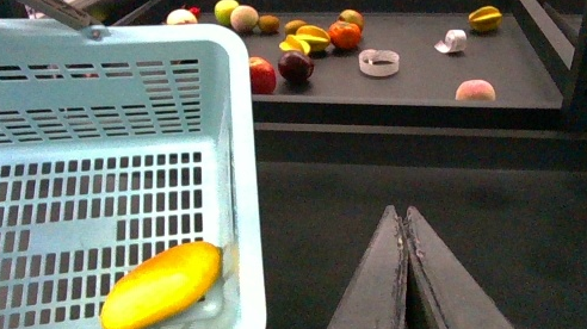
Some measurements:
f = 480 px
(1) Based on the image, is the mango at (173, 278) more than 10 centimetres across?
Solution: no
(2) Toward which side of the image, left or right, must the pale blue basket at (115, 153) move to be horizontally centred?
Solution: right
(3) Vertical direction only, in the image: which way is the mango from the pale blue basket at (115, 153), up or down?
Solution: down
